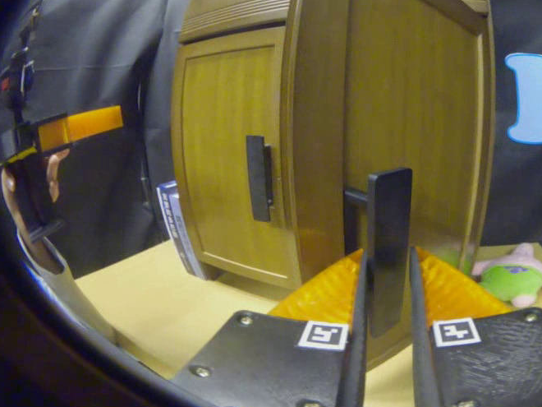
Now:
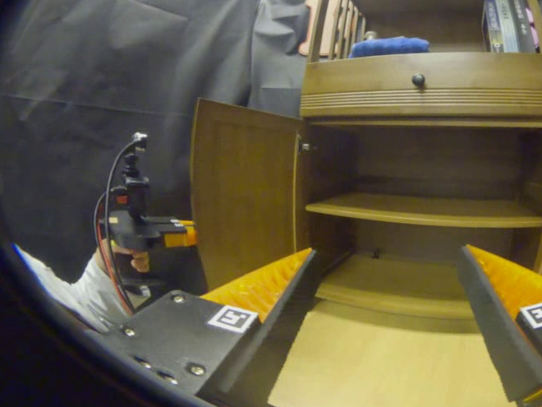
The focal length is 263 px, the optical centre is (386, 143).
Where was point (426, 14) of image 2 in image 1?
out of view
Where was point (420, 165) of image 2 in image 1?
hidden
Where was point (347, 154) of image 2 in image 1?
hidden
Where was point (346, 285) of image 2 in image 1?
hidden
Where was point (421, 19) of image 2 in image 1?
out of view
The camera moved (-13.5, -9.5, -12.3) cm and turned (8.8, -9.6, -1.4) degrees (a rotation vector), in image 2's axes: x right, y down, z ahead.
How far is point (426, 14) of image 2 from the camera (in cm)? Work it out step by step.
Same point in image 1: out of view, so can't triangulate
Depth by eye ≈ 94.5 cm
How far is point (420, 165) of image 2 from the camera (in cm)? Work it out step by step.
Same point in image 1: hidden, so can't triangulate
Depth by eye ≈ 87.4 cm
